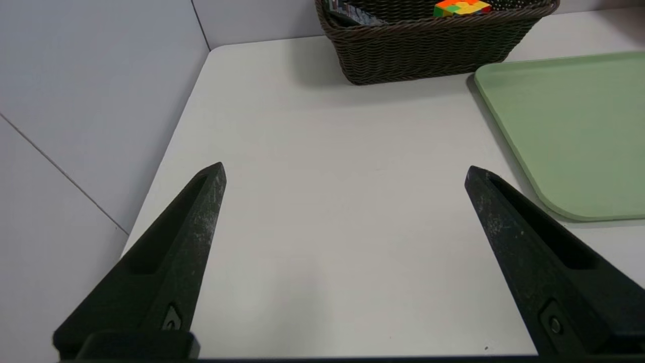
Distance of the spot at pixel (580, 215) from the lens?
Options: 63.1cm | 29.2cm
29.2cm
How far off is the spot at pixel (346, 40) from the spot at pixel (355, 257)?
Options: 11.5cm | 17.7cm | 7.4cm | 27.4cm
27.4cm
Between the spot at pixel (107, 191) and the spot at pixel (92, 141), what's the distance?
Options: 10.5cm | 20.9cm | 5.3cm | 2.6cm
5.3cm
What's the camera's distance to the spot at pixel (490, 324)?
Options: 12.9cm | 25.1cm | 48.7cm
25.1cm
